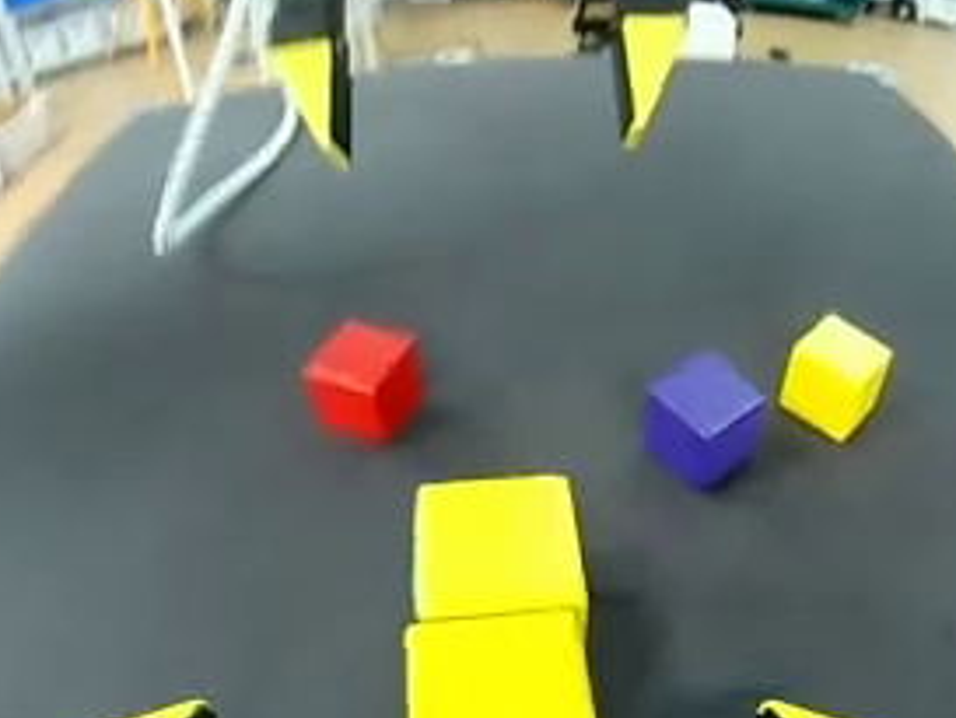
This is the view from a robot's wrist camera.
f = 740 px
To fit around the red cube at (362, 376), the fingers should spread 43 millimetres.
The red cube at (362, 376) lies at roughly 260 millimetres from the camera.
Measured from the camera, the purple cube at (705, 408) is 242 millimetres away.
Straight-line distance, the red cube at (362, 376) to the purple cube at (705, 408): 120 millimetres.
